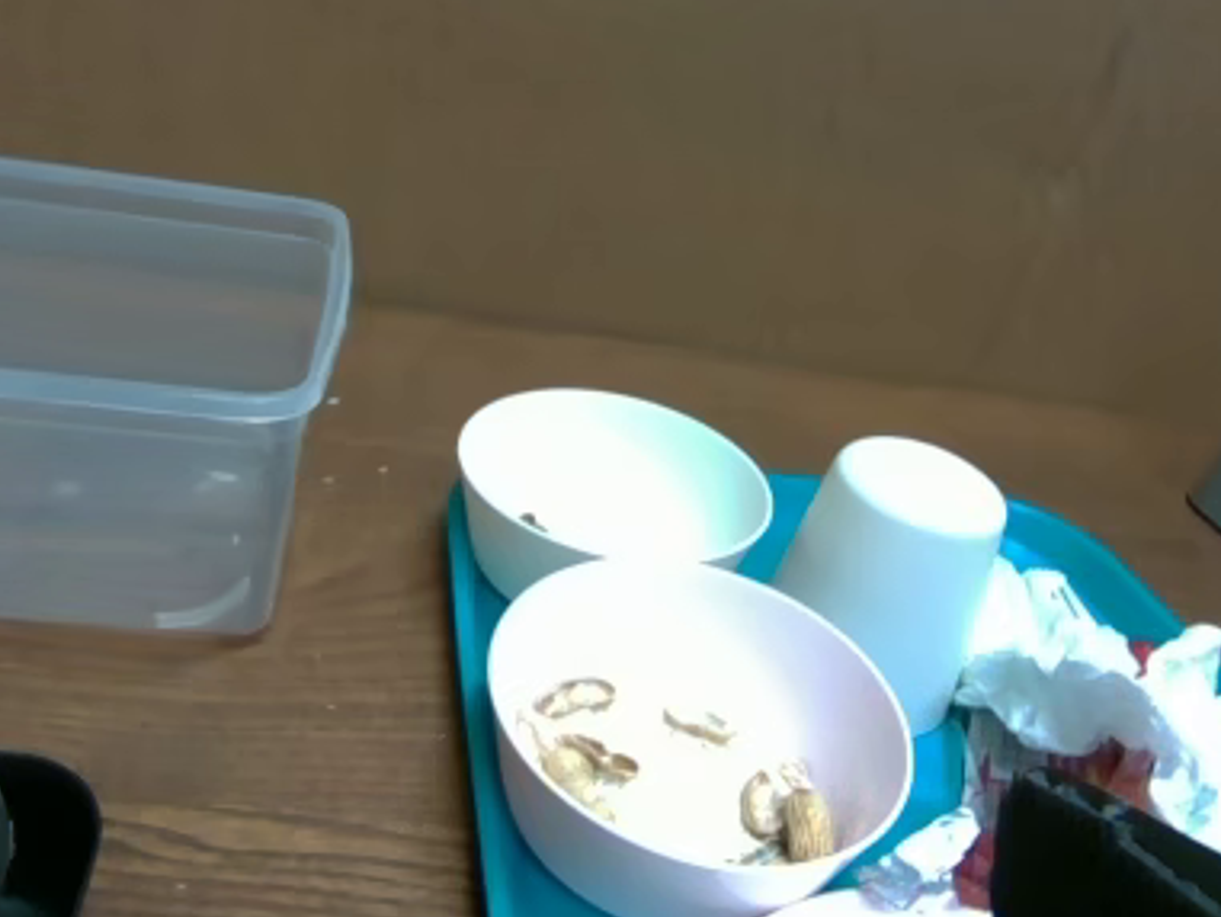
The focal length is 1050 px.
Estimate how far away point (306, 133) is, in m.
0.566
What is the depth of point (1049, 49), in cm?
55.7
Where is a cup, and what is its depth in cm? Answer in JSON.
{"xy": [895, 565], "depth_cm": 33.4}
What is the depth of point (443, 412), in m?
0.511
